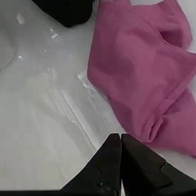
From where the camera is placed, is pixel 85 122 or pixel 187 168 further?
pixel 85 122

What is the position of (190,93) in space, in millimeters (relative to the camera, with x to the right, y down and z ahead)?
(109, -5, 267)

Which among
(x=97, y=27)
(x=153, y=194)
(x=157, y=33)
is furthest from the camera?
(x=97, y=27)

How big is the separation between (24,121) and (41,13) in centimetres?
19.6

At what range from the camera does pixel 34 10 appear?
414 millimetres

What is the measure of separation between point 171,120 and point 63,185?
0.512 feet

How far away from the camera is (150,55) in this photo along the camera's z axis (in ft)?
0.948

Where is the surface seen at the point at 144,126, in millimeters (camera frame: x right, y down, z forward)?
(49, 31, 241)

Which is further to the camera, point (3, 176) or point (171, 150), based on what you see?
point (3, 176)

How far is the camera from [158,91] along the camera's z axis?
261 mm

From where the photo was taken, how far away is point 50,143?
31.2 centimetres

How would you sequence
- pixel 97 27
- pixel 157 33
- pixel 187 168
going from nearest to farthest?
pixel 187 168 → pixel 157 33 → pixel 97 27

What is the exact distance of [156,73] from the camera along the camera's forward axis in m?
0.278

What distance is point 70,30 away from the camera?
373mm

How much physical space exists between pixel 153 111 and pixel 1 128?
0.227 m

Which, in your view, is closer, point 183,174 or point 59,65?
point 183,174

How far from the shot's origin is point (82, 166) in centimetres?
28.9

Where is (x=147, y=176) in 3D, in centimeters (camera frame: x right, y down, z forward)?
(1.4, 2.3, 6.5)

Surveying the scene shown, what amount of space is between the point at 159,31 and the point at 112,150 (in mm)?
249

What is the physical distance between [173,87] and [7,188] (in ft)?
0.832

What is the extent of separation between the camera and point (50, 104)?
0.334 m

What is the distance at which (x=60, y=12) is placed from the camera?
1.164ft

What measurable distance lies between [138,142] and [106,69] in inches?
7.95
